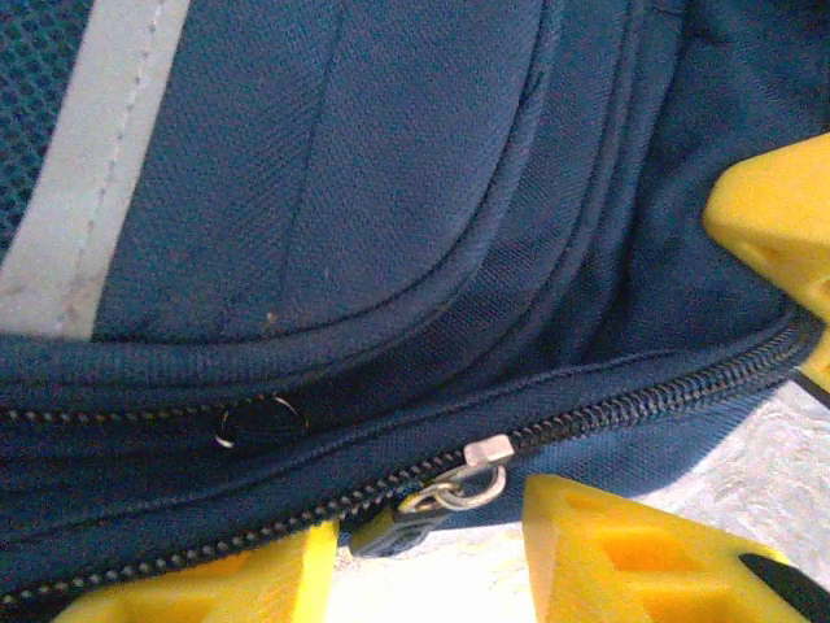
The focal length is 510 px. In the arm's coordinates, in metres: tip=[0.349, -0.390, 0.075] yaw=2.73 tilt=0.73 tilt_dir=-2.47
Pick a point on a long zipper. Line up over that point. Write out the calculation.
Long zipper: at (761, 366)
Going straight down, the gripper lands at: (428, 503)
Offset right in the picture: about 0.046 m
Offset up in the picture: about 0.024 m
Picture right, in the arm's axes = (cos(yaw), sin(yaw)) = (cos(2.73), sin(2.73)) = (-0.916, 0.400)
Picture up, in the arm's axes = (-sin(yaw), cos(yaw)) = (-0.400, -0.916)
Move = offset right * picture right + offset up * picture up = 0.046 * (-0.916, 0.400) + 0.024 * (-0.400, -0.916) = (-0.052, -0.004) m
Target = tip + move = (0.349, -0.390) + (-0.052, -0.004) = (0.297, -0.394) m
Distance to move = sqrt((-0.052)^2 + (-0.004)^2) = 0.052 m
Lined up before the move (within 0.02 m)? 0.052 >= 0.02, so no
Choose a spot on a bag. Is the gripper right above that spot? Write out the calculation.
Bag: at (327, 245)
Going straight down, the gripper lands at: (428, 503)
Offset right in the picture: about -0.023 m
Offset up in the picture: about 0.041 m
Picture right, in the arm's axes = (cos(yaw), sin(yaw)) = (cos(2.73), sin(2.73)) = (-0.916, 0.400)
Picture up, in the arm's axes = (-sin(yaw), cos(yaw)) = (-0.400, -0.916)
Move = offset right * picture right + offset up * picture up = -0.023 * (-0.916, 0.400) + 0.041 * (-0.400, -0.916) = (0.005, -0.047) m
Target = tip + move = (0.349, -0.390) + (0.005, -0.047) = (0.354, -0.437) m
Distance to move = sqrt(0.005^2 + (-0.047)^2) = 0.047 m
Lined up (within 0.02 m)? 0.047 >= 0.02, so no
